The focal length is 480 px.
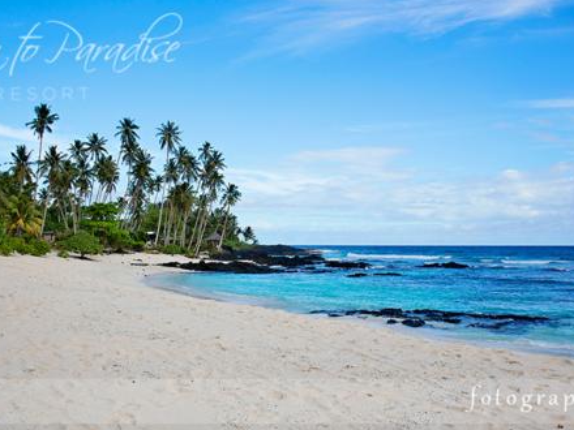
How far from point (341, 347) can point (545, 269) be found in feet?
190

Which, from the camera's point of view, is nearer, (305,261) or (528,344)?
(528,344)

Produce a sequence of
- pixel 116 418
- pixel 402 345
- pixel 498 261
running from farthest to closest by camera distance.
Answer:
pixel 498 261 → pixel 402 345 → pixel 116 418

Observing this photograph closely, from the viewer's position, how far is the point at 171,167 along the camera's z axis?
65.9 meters

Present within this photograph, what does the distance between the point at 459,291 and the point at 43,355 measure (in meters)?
28.3

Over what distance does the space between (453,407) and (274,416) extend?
8.09 feet

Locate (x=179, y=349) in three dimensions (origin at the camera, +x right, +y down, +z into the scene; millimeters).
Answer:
(-1972, 2470, 8662)

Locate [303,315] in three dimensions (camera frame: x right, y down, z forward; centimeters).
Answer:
(52, 334, 1595)

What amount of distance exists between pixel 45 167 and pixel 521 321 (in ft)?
177

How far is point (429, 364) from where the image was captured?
29.8 feet

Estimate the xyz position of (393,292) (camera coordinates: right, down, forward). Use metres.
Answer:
(6.31, 4.64, 29.24)

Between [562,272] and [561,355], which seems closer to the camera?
[561,355]

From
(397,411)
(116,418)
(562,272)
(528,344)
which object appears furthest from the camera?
(562,272)

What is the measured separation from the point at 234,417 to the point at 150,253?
56.1m

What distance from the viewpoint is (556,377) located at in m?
8.74

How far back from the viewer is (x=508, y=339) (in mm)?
13815

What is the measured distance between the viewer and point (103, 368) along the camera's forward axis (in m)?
7.06

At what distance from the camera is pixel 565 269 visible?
59515 mm

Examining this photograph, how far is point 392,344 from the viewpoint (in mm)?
10973

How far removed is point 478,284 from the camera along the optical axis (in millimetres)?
37456

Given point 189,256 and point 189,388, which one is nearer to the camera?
point 189,388

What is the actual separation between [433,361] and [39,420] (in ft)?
23.0

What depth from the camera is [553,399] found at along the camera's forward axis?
718 centimetres
